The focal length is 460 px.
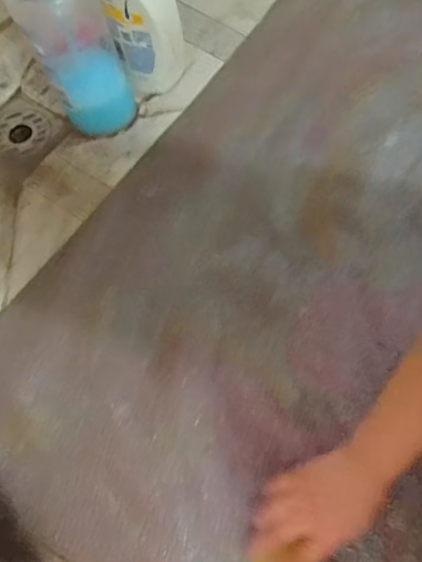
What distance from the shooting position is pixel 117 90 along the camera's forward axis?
2.063 feet

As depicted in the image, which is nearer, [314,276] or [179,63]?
[314,276]

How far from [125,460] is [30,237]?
0.954ft

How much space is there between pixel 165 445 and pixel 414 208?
39.8 centimetres

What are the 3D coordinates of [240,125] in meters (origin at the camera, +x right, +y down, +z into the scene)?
(0.042, -0.203, 0.621)

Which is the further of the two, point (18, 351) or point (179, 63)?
point (179, 63)

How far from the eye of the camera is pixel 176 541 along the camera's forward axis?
1.408 feet

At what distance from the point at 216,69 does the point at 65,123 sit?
8.65 inches

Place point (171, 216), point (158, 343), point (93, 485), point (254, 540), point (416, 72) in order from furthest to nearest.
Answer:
1. point (416, 72)
2. point (171, 216)
3. point (158, 343)
4. point (93, 485)
5. point (254, 540)

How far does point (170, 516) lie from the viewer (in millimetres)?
438

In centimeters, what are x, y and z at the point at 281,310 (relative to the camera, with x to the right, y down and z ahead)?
(8.1, 3.4, 51.3)

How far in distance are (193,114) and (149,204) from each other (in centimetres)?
15.9

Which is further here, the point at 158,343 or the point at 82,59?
the point at 82,59

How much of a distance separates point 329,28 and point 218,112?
0.228 metres

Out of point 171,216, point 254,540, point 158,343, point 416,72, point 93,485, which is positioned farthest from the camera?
point 416,72

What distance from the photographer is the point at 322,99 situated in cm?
63.5

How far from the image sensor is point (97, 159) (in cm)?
62.9

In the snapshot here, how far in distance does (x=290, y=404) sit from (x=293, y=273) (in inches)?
5.95

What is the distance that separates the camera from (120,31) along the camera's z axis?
588 mm

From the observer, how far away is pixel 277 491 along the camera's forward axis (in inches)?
16.01

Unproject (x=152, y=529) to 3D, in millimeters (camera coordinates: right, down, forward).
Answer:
(-54, 238, 436)

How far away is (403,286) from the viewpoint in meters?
0.508

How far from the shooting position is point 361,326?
0.495m
